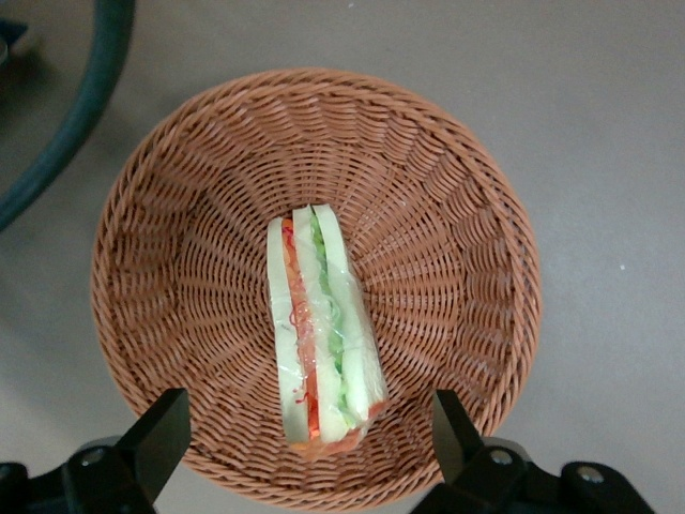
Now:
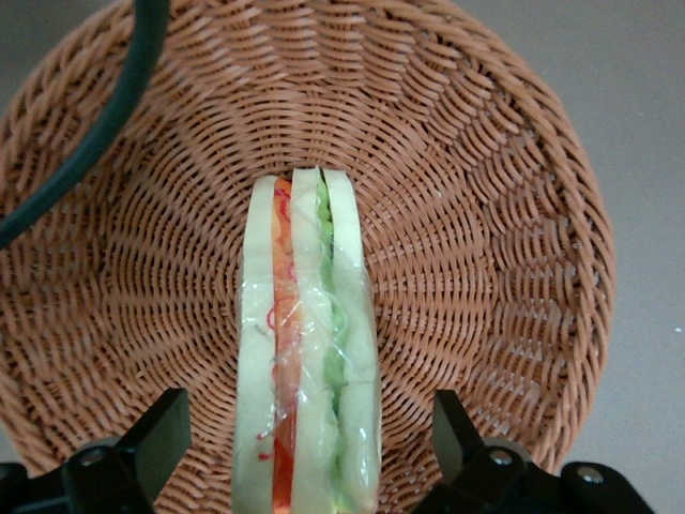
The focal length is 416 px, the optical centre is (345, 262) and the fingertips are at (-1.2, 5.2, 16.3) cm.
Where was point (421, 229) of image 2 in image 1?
[394, 232]
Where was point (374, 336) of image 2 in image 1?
[361, 317]
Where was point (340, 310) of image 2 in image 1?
[335, 305]
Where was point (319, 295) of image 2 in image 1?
[320, 297]
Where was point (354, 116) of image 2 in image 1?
[330, 160]
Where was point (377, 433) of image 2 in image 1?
[370, 378]
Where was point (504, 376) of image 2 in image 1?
[479, 328]
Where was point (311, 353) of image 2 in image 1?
[319, 335]
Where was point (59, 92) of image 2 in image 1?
[150, 164]
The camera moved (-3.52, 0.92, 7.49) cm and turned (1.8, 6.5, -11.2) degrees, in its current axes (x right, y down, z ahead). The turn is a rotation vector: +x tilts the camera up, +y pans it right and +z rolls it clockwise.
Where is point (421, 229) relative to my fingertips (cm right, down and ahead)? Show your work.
Match in image 1: (394, 232)
Lens distortion: small
With the camera's turn undone = (394, 232) rotated by (-1.8, -6.5, 11.2) degrees = (350, 251)
Shift in x = 350 - 421 = -71 px
Pixels from centre = 350 - 345 = 5 px
Depth = (focal length * move right - pixels from centre * move ahead) / shift = (416 * (-3.52) - 5 * 7.49) / (-71) = (-1464.32 - 37.45) / (-71) = -1501.77 / (-71) = 21.2 cm
Right of the camera = (x - centre x) * depth / focal length = (421 - 345) * 21.2 / 416 = 3.9 cm
Down from the camera = (y - centre y) * depth / focal length = (229 - 262) * 21.2 / 416 = -1.7 cm
Offset = (right, down, depth) - fingertips = (3.9, -1.7, 21.2) - (-1.2, 5.2, 16.3) = (5.1, -6.9, 4.9) cm
Between the fingers? no
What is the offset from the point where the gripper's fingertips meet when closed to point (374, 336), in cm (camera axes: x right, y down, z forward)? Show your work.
Match in image 1: (361, 317)
Lens distortion: small
With the camera's turn undone = (361, 317) rotated by (-1.8, -6.5, 11.2) degrees = (302, 328)
Shift in x = 302 - 374 = -72 px
Pixels from centre = 302 - 345 = -43 px
Depth = (focal length * move right - pixels from centre * move ahead) / shift = (416 * (-3.52) - (-43) * 7.49) / (-72) = (-1464.32 - (-322.07)) / (-72) = -1142.25 / (-72) = 15.9 cm
Right of the camera = (x - centre x) * depth / focal length = (374 - 345) * 15.9 / 416 = 1.1 cm
Down from the camera = (y - centre y) * depth / focal length = (336 - 262) * 15.9 / 416 = 2.8 cm
Offset = (right, down, depth) - fingertips = (1.1, 2.8, 15.9) - (-1.2, 5.2, 16.3) = (2.3, -2.4, -0.4) cm
Between the fingers? no
